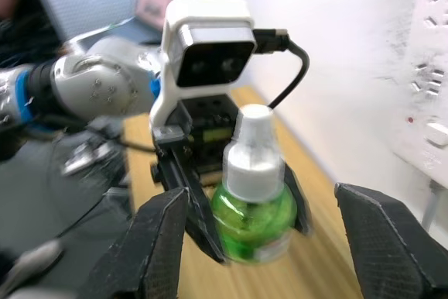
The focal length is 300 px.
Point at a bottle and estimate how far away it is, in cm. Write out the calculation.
Location: (254, 204)
Edges: (213, 194), (283, 176)
Apparent size = √((283 − 213)² + (194 − 176)²) = 72 px
Physical size ≈ 3.5 cm
Distance from the camera = focal length × physical size ÷ apparent size = 300 × 3.5 ÷ 72 = 14.6 cm
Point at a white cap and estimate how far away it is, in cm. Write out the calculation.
Location: (254, 163)
Edges: (253, 104), (253, 202)
Apparent size = 202 − 104 = 98 px
Physical size ≈ 4.4 cm
Distance from the camera = focal length × physical size ÷ apparent size = 300 × 4.4 ÷ 98 = 13.5 cm
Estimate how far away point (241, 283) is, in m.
0.362
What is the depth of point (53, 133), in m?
0.269
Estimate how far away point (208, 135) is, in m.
0.186
